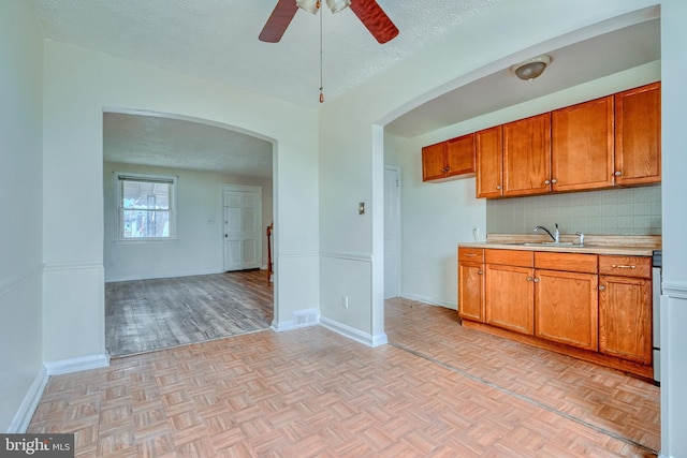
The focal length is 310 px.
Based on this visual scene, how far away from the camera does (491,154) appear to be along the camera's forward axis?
131 inches

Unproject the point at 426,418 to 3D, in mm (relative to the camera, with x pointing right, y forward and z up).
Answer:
(466, 1760, -1064)

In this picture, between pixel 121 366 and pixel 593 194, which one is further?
pixel 593 194

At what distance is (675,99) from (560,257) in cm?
155

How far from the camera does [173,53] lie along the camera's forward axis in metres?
2.50

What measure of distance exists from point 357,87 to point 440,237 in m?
2.24

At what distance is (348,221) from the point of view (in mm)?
3242

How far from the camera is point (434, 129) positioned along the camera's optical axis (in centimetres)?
421

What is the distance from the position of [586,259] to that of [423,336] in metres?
1.53

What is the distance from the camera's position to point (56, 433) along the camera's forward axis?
163 cm

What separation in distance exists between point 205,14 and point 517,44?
1.96m

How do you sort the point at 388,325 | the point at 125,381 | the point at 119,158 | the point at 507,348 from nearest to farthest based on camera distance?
the point at 125,381 → the point at 507,348 → the point at 388,325 → the point at 119,158

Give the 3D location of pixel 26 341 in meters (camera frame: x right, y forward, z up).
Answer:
(-1.88, 1.86, -0.67)

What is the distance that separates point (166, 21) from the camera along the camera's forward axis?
83.4 inches

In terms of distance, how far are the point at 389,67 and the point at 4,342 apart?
3.07m

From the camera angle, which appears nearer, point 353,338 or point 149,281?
point 353,338

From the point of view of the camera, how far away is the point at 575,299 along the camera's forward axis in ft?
8.27

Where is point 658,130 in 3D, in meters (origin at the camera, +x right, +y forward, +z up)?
(2.30, 2.29, 0.72)

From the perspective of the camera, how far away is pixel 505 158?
3.22 metres

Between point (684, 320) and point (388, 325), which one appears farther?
point (388, 325)

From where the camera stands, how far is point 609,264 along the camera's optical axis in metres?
2.34

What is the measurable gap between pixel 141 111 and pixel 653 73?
167 inches

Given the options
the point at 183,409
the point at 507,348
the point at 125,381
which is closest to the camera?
the point at 183,409
